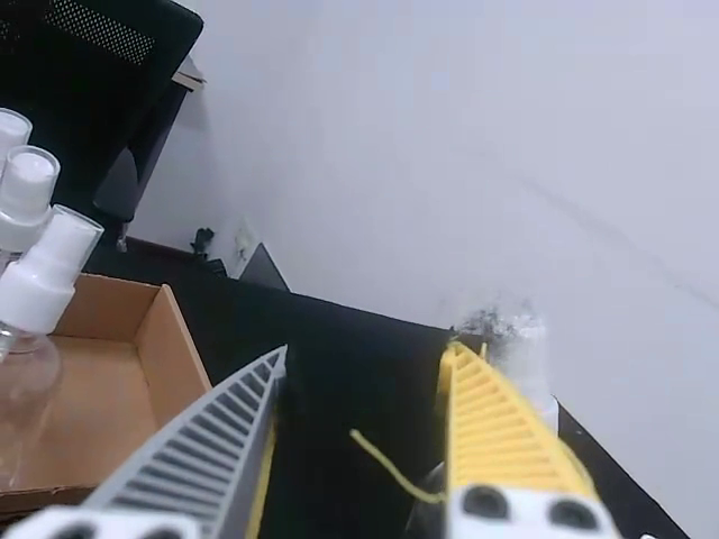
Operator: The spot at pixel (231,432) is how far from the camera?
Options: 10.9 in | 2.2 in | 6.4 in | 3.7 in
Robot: 3.7 in
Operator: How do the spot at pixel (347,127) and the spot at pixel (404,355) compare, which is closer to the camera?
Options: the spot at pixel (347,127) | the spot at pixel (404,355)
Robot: the spot at pixel (404,355)
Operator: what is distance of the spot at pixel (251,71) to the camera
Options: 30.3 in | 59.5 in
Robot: 59.5 in
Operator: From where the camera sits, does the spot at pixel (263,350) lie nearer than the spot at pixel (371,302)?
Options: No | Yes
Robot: Yes
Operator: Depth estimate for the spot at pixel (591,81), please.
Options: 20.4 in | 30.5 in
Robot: 30.5 in
